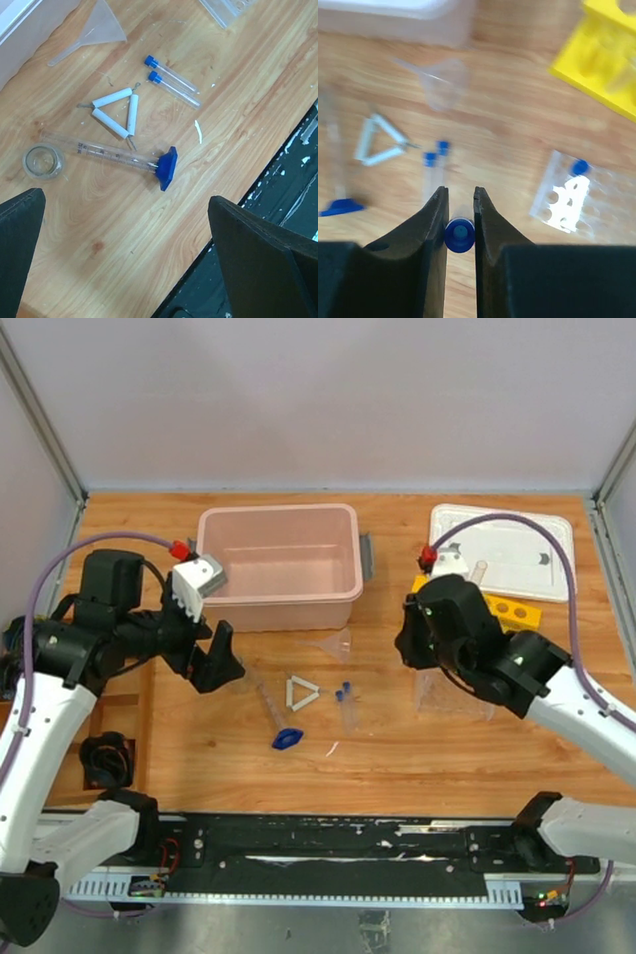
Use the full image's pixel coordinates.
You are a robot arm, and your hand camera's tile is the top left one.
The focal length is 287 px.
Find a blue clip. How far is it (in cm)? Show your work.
Pixel: (166, 167)
Opposite edges: (161, 189), (169, 149)
Apparent size = sqrt((169 - 161)^2 + (189 - 149)^2) = 41 px
Physical size ≈ 5.1 cm
Depth = focal length * physical size / apparent size = 287 * 5.1 / 41 = 35.7 cm
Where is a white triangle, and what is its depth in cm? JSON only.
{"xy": [119, 113], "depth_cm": 38.3}
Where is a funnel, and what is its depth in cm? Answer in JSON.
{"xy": [95, 30], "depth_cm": 36.8}
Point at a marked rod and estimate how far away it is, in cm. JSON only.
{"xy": [100, 151], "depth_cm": 37.5}
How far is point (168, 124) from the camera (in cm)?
39.5
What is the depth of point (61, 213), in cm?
36.4
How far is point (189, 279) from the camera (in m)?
0.39
